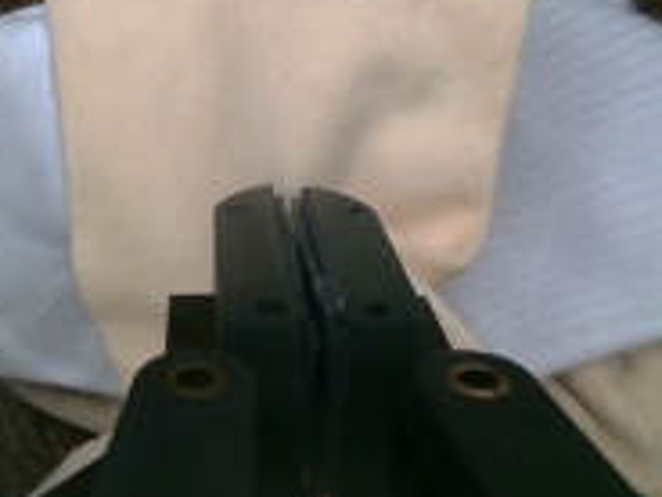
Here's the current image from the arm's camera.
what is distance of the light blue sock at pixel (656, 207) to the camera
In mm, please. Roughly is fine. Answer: 147 mm
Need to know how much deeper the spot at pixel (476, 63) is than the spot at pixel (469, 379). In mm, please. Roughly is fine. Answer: 47 mm
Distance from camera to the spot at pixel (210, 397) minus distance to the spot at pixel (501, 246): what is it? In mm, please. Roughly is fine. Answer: -85 mm
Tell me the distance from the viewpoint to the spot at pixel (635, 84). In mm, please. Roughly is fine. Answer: 152 mm
